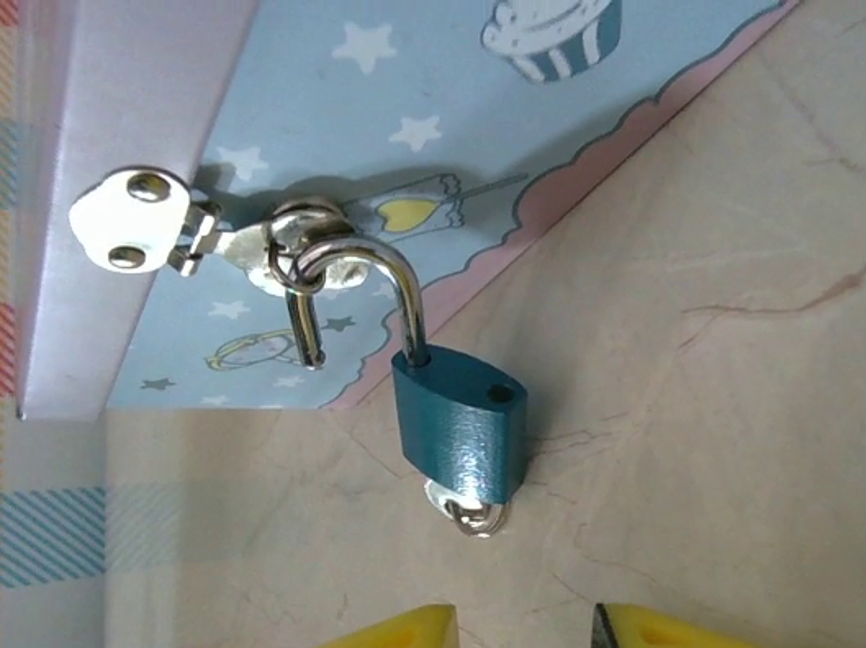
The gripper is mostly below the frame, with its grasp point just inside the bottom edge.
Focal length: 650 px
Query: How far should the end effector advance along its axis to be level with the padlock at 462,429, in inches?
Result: 1.0
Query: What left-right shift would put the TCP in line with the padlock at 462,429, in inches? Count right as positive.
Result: -0.4
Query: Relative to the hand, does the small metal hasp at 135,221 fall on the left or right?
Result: left
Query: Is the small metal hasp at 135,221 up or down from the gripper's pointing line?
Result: up
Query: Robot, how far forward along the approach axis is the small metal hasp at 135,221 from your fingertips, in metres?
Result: 0.017
